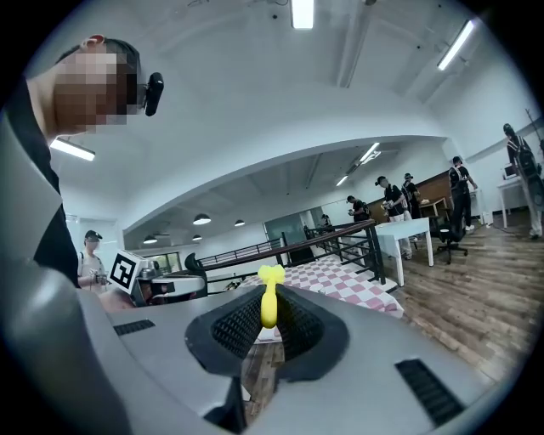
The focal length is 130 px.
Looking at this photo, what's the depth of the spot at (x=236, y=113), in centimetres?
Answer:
167.7 centimetres.
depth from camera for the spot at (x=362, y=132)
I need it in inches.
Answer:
58.6 inches.
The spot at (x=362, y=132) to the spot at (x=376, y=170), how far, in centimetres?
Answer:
393.4 centimetres.
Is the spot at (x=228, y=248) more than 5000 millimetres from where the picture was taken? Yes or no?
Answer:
Yes.
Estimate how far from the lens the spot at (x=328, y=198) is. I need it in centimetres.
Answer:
641.4 centimetres.
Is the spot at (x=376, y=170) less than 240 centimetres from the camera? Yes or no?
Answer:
No.
